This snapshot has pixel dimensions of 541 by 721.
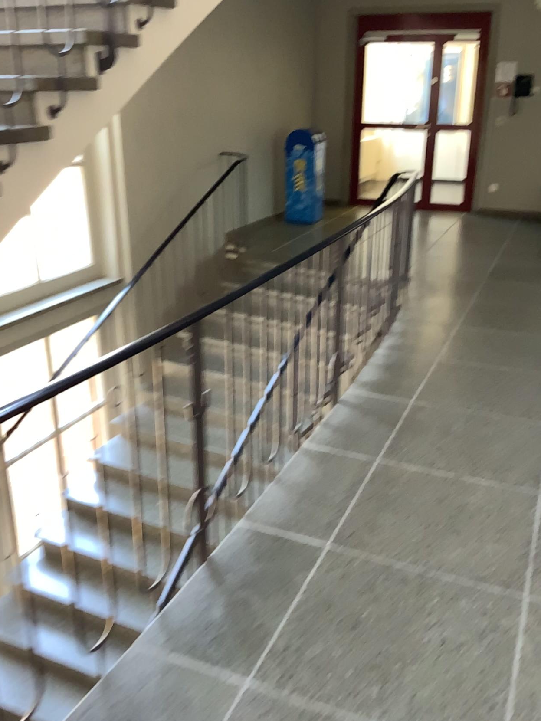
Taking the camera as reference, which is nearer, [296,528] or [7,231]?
[7,231]

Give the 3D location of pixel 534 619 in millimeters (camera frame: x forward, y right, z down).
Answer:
(2212, 838, 820)

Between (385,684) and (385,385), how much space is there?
222cm

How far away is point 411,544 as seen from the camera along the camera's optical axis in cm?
259

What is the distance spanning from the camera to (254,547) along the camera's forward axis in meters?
2.59

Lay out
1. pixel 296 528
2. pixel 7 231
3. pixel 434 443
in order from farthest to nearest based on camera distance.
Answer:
1. pixel 434 443
2. pixel 296 528
3. pixel 7 231

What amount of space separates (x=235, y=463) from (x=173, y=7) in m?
2.09

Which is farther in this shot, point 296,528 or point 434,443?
point 434,443

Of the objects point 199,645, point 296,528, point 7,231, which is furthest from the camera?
point 296,528

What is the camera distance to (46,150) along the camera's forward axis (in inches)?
99.1

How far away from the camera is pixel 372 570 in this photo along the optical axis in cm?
245

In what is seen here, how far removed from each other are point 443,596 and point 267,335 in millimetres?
1176

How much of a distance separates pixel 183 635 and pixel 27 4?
2.34 m

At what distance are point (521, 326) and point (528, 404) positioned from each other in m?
1.33

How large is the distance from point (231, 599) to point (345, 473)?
918 millimetres

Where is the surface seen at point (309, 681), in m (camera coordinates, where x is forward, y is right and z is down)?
(2.00, 0.11, 0.91)

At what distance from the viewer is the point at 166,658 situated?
82.2 inches

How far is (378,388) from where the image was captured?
13.1 ft

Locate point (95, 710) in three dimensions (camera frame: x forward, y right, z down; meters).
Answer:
(1.91, -0.47, 0.94)

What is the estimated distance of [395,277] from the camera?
491 cm

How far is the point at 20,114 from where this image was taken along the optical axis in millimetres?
2494

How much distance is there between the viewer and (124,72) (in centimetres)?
284

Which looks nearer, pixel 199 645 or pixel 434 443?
pixel 199 645
